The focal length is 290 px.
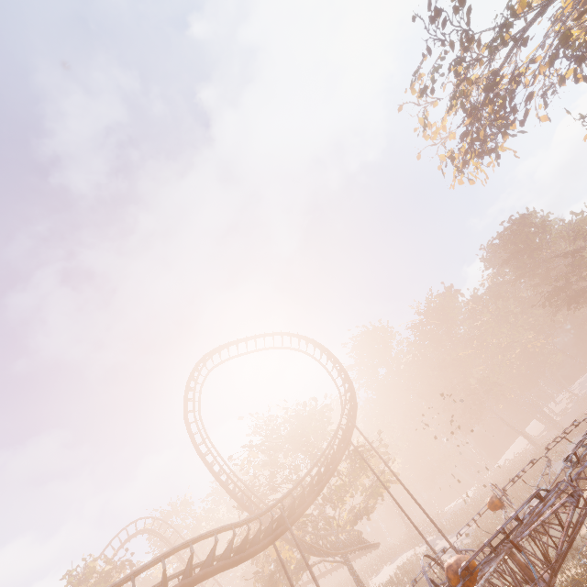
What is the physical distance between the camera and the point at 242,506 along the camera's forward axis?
73.6ft

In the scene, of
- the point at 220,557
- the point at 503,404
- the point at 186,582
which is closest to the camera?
the point at 186,582

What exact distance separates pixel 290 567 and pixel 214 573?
785 inches

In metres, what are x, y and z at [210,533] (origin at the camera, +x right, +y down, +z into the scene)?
(-3.52, 10.17, 12.45)

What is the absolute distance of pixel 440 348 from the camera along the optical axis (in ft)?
218

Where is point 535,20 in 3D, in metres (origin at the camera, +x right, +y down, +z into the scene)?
(17.33, -19.57, 21.05)

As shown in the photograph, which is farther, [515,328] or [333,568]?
[515,328]

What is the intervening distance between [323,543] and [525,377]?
8068 centimetres

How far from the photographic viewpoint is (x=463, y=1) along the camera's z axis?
18.5 meters

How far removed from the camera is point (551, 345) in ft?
244

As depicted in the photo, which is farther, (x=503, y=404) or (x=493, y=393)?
(x=503, y=404)

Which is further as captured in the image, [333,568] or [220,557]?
[333,568]

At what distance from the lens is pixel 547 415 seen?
188 ft

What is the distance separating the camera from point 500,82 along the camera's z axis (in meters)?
23.0

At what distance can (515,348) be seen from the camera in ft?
209

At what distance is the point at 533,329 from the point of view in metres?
71.4

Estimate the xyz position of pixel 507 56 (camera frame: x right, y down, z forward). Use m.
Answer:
(16.13, -17.86, 22.11)

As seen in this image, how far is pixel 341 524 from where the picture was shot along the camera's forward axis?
30844mm

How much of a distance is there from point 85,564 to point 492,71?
50082mm

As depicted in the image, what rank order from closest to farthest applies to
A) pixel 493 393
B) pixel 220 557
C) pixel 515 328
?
1. pixel 220 557
2. pixel 493 393
3. pixel 515 328

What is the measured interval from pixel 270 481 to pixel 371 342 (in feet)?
173

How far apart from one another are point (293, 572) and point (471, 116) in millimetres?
42708

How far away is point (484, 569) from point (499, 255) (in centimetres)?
7988
